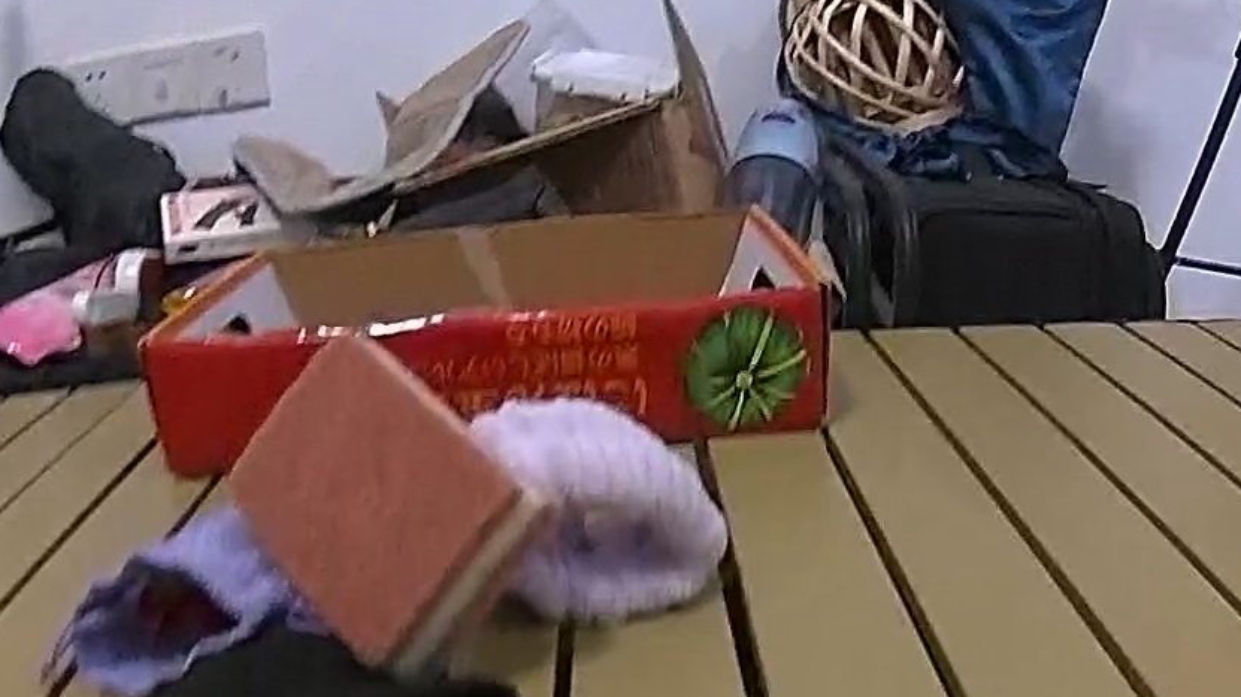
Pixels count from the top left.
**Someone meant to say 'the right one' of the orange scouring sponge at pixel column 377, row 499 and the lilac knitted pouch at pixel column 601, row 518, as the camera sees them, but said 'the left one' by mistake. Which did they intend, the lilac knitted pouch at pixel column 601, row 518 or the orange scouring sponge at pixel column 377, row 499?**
The lilac knitted pouch

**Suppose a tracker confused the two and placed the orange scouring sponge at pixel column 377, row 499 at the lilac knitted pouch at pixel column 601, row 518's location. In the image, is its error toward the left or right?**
Right

